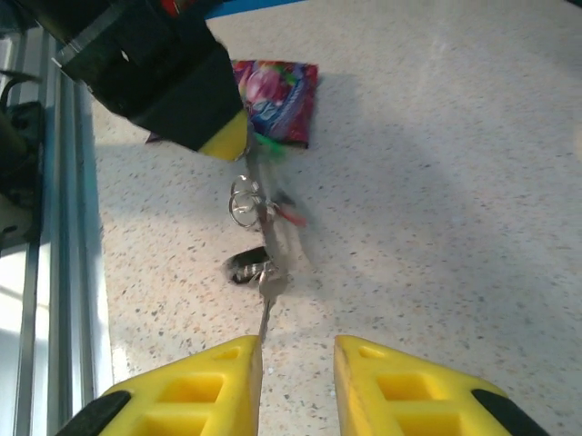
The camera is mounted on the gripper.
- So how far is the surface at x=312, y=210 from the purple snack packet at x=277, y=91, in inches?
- 5.7 inches.
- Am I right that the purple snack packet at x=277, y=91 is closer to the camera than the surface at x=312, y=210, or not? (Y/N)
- N.
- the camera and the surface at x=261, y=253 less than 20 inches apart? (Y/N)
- Y.
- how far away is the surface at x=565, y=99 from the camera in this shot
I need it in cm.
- 39.7 centimetres.
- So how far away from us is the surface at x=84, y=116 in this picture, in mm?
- 405 millimetres.
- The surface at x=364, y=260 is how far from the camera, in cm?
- 27.7 centimetres.
